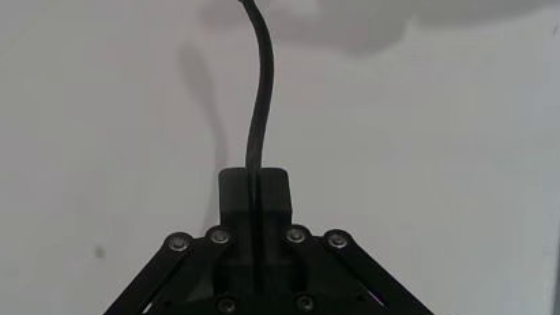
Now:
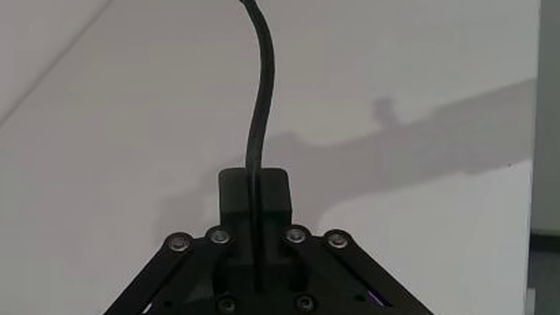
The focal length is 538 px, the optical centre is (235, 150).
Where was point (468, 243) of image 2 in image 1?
[495, 126]
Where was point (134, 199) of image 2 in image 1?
[65, 48]
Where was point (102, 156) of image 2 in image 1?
out of view
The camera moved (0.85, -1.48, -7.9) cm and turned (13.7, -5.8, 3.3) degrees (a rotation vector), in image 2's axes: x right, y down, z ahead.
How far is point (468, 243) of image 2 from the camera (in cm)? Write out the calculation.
Match in image 1: (495, 126)
Lens distortion: small
Corrected for the turn = (495, 126) rotated by (-13.7, 5.8, -3.3) degrees = (573, 241)
Shift in x = 573 - 468 = 105 px
Pixels from centre = 573 - 235 = 338 px
Depth = (focal length × move right - pixels from centre × move ahead) / shift = (538 × 0.85 - 338 × (-7.9)) / 105 = (457.3 - (-2670.2)) / 105 = 3127.5 / 105 = 29.8 cm
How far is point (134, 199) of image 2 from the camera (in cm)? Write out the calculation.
Match in image 1: (65, 48)
Lens distortion: small
Corrected for the turn = (65, 48) rotated by (-13.7, 5.8, -3.3) degrees = (124, 187)
Shift in y = 187 - 199 = -12 px
Pixels from centre = 187 - 150 = 37 px
Depth = (focal length × move down - pixels from centre × move ahead) / shift = (538 × (-1.48) - 37 × (-7.9)) / (-12) = (-796.24 - (-292.3)) / (-12) = -503.94 / (-12) = 42.0 cm
